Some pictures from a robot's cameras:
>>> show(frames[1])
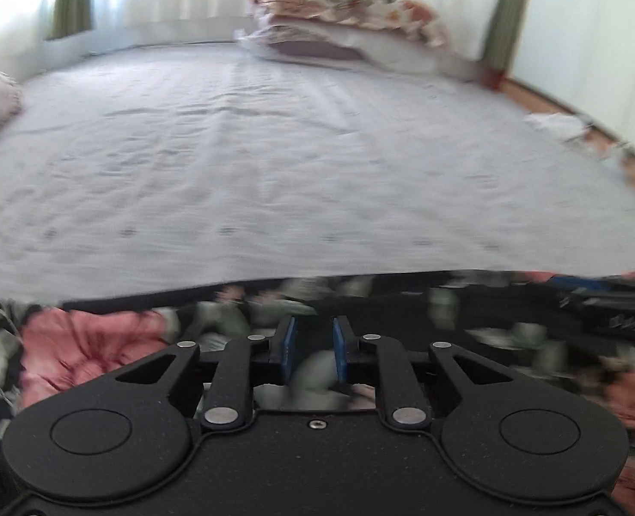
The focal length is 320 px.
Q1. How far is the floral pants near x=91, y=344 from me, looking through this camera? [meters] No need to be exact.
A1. Close to 0.14 m.

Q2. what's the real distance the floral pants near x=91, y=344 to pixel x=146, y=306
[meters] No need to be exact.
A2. About 0.04 m, straight-line.

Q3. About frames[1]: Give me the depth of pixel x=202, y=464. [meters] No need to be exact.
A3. Pixel x=202, y=464 sits about 0.05 m away.

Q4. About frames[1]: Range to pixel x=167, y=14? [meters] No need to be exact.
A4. 1.05 m, roughly.

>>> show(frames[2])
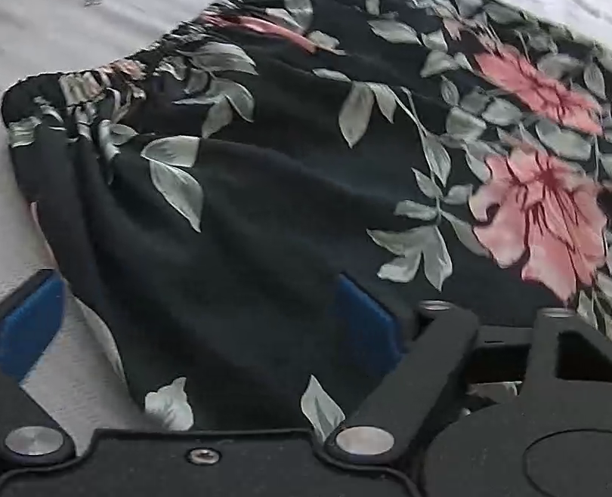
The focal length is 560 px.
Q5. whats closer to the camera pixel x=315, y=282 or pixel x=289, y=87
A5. Closer: pixel x=315, y=282

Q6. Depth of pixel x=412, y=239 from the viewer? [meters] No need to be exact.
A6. It's 0.25 m away.

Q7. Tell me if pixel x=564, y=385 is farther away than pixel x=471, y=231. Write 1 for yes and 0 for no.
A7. 0

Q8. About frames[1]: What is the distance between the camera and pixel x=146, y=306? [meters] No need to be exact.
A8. It's 0.17 m away.

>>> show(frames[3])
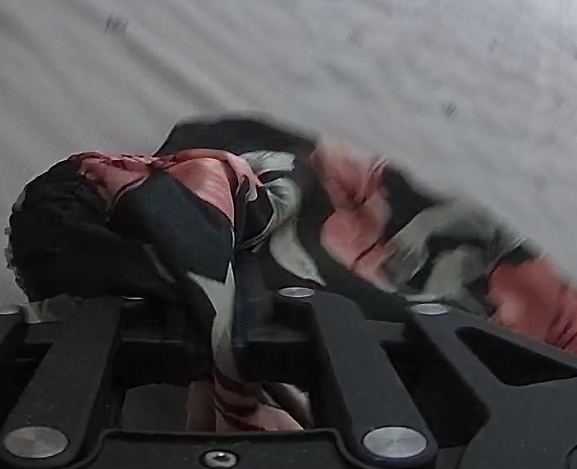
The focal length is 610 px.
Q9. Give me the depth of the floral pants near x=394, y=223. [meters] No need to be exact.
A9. 0.29 m.

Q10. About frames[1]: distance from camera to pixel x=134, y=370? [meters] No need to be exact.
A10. It's about 0.08 m away.

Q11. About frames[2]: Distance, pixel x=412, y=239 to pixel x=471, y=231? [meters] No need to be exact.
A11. They're about 0.04 m apart.

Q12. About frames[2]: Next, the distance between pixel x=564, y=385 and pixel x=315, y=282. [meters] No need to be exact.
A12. 0.15 m or so.

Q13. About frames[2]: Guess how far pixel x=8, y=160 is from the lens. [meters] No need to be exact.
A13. That's 0.22 m.

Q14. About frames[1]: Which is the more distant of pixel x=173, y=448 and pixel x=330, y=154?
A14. Pixel x=330, y=154 is the more distant one.

